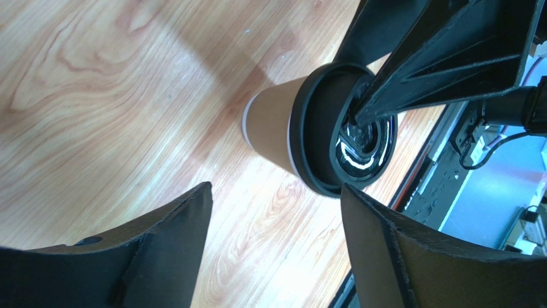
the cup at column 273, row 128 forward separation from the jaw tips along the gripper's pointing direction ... 52 mm.
